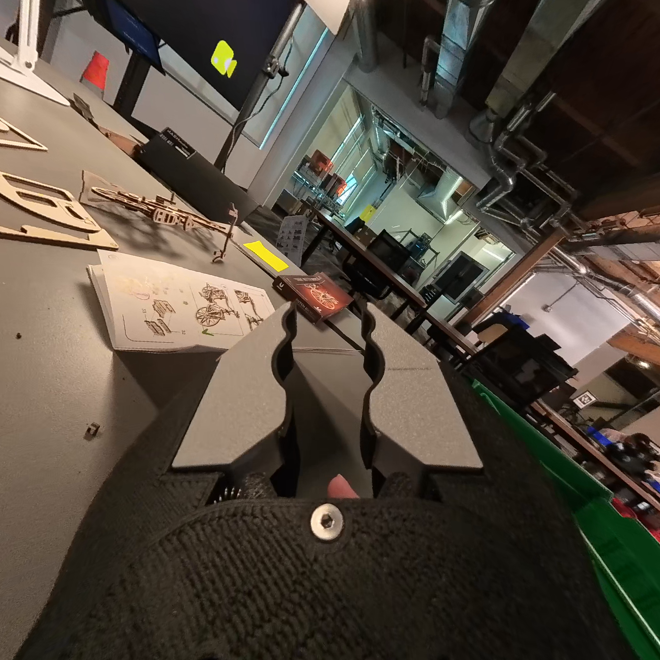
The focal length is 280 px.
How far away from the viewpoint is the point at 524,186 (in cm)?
445.3

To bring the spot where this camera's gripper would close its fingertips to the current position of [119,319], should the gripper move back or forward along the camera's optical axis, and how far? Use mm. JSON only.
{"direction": "forward", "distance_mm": 24}

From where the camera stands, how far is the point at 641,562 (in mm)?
267

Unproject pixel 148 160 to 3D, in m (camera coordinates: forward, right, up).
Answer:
(0.554, -0.363, 0.340)

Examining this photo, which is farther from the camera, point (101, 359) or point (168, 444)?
point (101, 359)

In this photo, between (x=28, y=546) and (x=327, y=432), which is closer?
(x=28, y=546)

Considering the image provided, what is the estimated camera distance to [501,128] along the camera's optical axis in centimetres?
370.7

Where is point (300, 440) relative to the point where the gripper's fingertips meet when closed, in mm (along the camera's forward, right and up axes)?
(61, -23, -99)

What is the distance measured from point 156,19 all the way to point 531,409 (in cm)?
319.8

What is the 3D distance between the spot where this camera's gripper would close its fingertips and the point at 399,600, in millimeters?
125

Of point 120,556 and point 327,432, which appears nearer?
point 120,556

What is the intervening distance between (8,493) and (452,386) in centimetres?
16.1

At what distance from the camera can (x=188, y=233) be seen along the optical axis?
1.242ft

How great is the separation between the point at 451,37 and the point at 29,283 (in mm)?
4106

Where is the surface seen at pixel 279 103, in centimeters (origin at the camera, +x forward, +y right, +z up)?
(439.5, -79.9, 359.8)

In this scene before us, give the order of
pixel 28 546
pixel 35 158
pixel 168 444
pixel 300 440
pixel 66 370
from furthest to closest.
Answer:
pixel 35 158
pixel 300 440
pixel 66 370
pixel 28 546
pixel 168 444

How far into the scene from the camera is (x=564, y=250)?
4550 millimetres

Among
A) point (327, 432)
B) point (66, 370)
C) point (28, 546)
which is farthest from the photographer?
point (327, 432)

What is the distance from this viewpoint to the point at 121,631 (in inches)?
1.53

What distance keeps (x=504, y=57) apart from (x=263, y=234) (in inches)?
132.43

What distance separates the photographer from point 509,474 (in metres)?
0.061

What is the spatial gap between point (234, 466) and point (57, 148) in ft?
1.516

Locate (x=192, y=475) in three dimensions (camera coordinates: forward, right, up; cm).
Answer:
(6.2, -3.1, -3.3)

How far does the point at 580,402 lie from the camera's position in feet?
14.060

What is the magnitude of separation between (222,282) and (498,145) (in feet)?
16.016

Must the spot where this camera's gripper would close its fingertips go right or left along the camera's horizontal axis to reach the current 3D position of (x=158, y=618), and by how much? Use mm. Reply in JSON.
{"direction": "left", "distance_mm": 24}

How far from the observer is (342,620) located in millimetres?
40
